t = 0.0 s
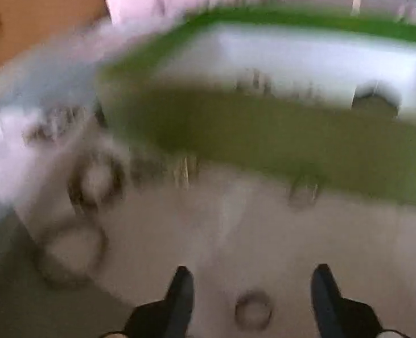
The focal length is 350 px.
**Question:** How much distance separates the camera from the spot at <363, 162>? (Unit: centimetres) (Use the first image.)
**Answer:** 20.3

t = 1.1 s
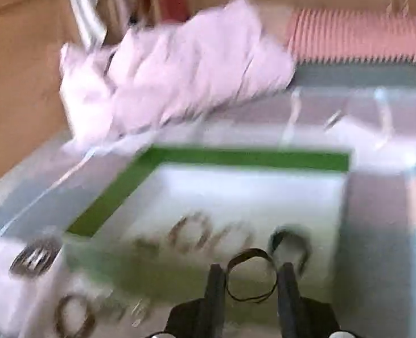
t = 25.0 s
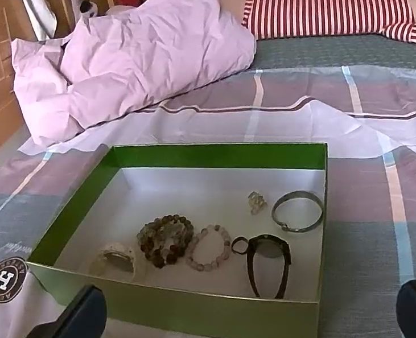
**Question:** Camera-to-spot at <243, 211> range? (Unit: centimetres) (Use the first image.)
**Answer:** 23.2

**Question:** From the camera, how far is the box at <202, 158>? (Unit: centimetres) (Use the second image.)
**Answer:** 47.3

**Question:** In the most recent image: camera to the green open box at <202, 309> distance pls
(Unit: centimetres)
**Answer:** 25.2

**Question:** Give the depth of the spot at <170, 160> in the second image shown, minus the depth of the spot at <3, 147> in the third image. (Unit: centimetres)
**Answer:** -18.4

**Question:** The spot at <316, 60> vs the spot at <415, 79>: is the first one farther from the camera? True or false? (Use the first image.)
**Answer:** True

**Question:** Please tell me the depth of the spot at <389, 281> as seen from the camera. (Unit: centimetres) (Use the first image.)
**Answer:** 17.0

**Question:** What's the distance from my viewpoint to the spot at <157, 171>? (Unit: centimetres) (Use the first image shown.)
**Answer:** 28.2

